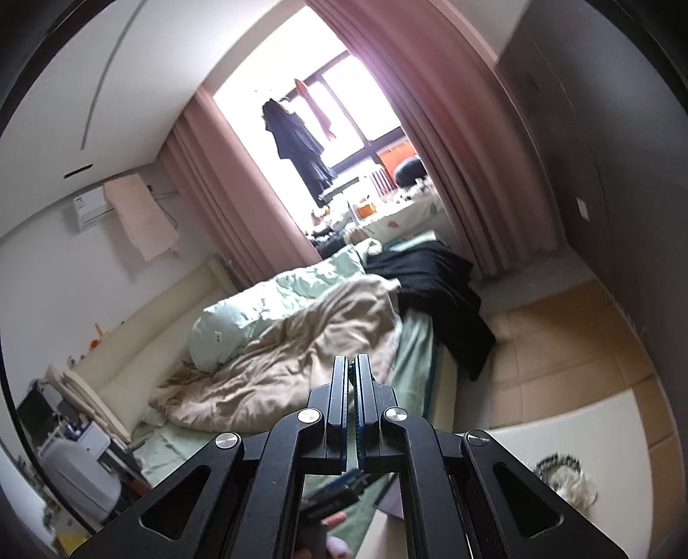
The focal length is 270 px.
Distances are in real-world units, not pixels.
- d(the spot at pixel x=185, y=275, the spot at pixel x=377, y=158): 7.0 feet.
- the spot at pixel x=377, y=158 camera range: 7.6 feet.
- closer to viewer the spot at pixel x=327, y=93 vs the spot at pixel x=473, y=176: The spot at pixel x=473, y=176.
